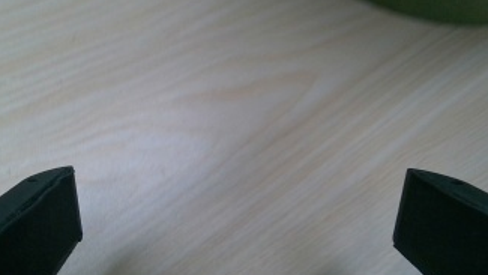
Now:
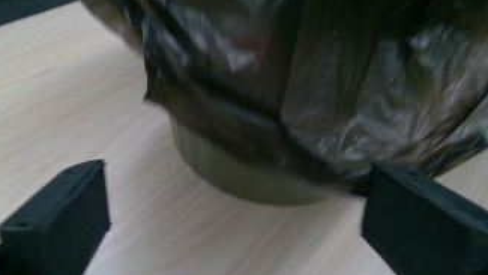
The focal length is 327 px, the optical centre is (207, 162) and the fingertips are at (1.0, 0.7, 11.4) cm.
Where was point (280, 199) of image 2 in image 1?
[433, 13]
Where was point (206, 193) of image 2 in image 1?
out of view
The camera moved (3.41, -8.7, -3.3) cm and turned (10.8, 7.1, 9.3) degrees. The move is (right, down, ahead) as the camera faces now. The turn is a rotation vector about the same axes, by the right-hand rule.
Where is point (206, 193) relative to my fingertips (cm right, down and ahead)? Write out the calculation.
Match in image 1: out of view, so can't triangulate
Depth by eye ≈ 23.5 cm
Right of the camera = (x - centre x) · depth / focal length = (206 - 207) · 23.5 / 327 = -0.1 cm
Down from the camera = (y - centre y) · depth / focal length = (193 - 162) · 23.5 / 327 = 2.2 cm
From the fingertips = (right, down, depth) - fingertips = (-0.1, 2.2, 23.5) - (1.0, 0.7, 11.4) = (-1.1, 1.5, 12.1) cm
Would closing now pinch that exact spot? no
